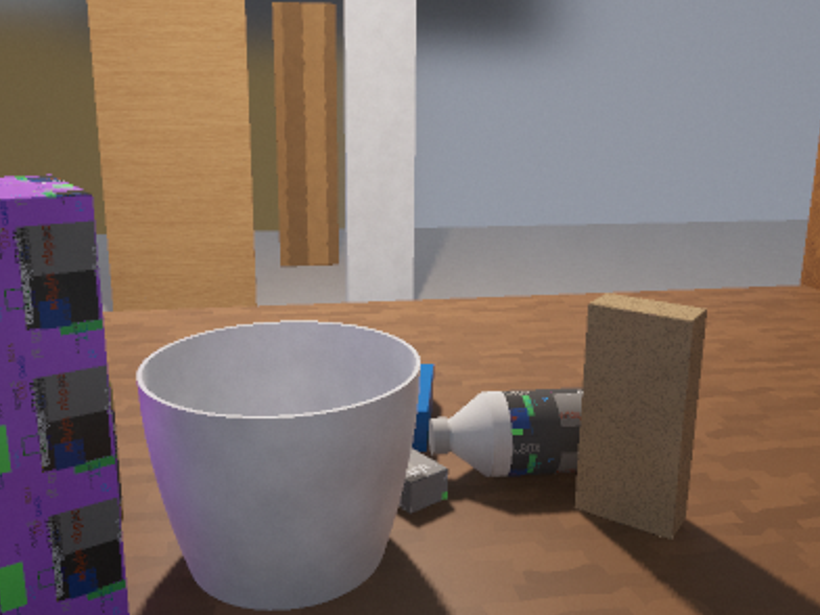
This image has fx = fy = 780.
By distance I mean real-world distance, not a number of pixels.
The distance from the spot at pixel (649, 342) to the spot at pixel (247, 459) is 283 mm.
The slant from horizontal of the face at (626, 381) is 90 deg.
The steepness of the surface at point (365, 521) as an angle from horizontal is 78 deg.
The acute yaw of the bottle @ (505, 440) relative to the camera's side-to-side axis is 7 deg.
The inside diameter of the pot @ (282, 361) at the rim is 176 mm.
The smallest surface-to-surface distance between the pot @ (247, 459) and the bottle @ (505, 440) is 60 mm.
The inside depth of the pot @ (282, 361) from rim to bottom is 134 mm.
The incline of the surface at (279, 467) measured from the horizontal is 85 deg.
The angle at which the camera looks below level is 16 deg.
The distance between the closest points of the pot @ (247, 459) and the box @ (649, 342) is 128 mm.
